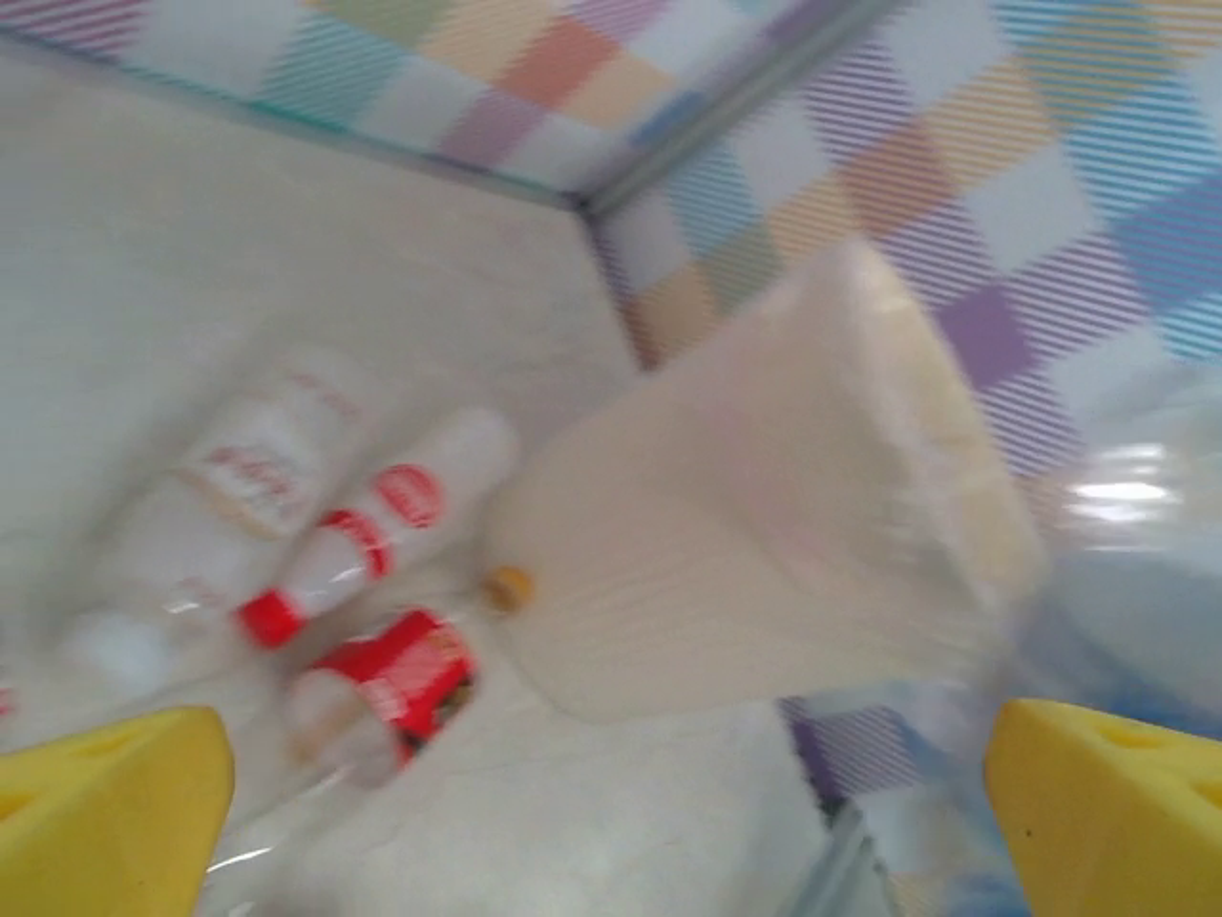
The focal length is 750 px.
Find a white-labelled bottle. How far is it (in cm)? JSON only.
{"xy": [422, 497], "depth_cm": 43.6}
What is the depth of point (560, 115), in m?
0.72
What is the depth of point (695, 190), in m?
0.83
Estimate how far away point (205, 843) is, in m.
0.09
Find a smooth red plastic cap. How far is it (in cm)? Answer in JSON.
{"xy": [270, 619], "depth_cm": 37.1}
